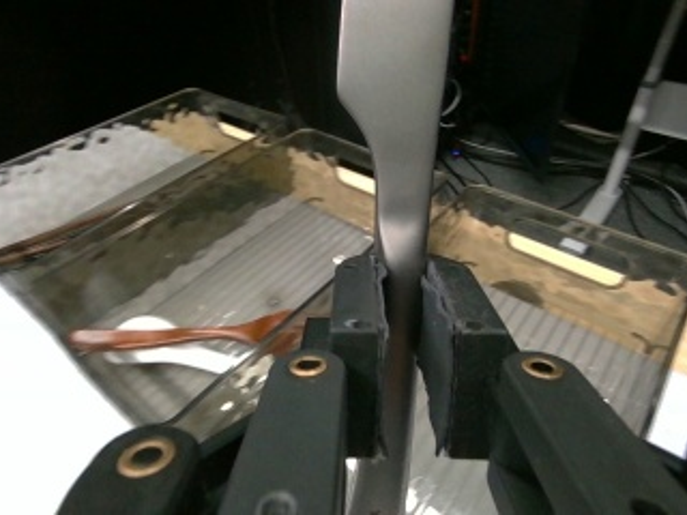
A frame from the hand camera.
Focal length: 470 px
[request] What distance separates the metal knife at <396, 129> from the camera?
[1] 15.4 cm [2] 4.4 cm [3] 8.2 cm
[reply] 3
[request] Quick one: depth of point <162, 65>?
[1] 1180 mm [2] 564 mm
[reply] 1
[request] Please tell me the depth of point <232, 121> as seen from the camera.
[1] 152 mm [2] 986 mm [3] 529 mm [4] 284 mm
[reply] 3
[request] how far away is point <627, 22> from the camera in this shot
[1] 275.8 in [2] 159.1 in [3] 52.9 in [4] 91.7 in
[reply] 3
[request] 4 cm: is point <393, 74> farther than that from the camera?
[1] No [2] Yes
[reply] 2
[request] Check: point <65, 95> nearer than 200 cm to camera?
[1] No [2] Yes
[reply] 2
